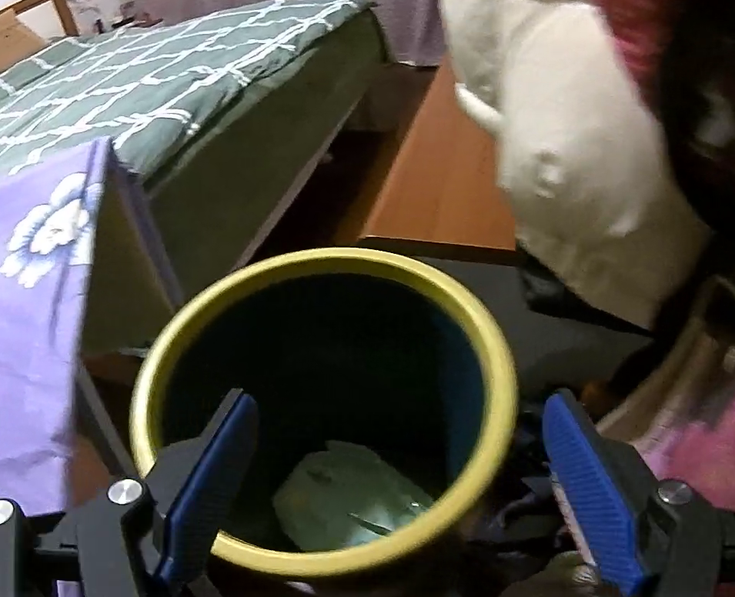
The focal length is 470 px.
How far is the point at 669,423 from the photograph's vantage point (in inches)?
6.45

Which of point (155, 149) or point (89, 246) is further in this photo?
point (155, 149)

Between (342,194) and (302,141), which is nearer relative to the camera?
(302,141)

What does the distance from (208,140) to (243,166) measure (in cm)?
13.8

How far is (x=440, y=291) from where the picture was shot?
312mm

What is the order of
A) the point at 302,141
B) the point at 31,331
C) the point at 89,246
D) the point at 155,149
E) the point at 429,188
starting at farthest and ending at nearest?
the point at 302,141 > the point at 155,149 > the point at 429,188 > the point at 89,246 > the point at 31,331

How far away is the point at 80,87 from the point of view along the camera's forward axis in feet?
4.55

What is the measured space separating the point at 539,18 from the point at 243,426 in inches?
6.97

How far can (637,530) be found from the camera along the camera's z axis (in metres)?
0.06

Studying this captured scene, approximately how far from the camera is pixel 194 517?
75mm

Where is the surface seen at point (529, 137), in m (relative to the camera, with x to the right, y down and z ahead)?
(0.062, -0.063, 0.169)

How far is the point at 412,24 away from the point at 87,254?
2.62 m

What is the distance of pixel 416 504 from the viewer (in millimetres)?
411

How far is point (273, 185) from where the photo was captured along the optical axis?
1.19m

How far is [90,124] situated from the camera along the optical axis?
3.291 feet

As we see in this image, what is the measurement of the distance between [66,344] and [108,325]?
42.9 centimetres

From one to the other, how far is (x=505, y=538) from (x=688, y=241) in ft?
1.72

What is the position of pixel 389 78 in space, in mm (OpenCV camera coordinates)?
(114, -1242, 2473)

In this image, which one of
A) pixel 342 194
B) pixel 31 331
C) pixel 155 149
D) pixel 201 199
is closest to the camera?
pixel 31 331

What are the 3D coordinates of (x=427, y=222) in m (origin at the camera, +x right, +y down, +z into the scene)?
(0.073, -0.092, 0.566)

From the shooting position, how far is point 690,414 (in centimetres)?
13.9

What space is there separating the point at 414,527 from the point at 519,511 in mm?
425

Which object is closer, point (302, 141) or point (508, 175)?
point (508, 175)
